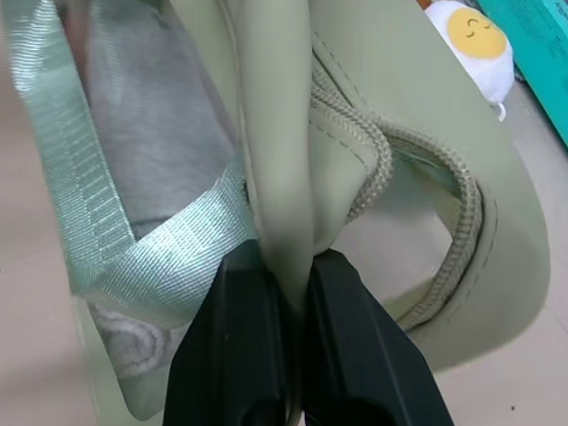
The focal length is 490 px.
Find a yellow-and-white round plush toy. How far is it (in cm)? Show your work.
Position in the image: (475, 40)
Opposite edges: (448, 0), (510, 87)
Apparent size = √((510 - 448)² + (87 - 0)²) = 107 px
Real size ≈ 8.1 cm
Depth = focal length × real size / apparent size = 490 × 8.1 / 107 = 37.1 cm
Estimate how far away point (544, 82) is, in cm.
39.5
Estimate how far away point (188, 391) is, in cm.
6.3
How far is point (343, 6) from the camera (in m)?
0.110
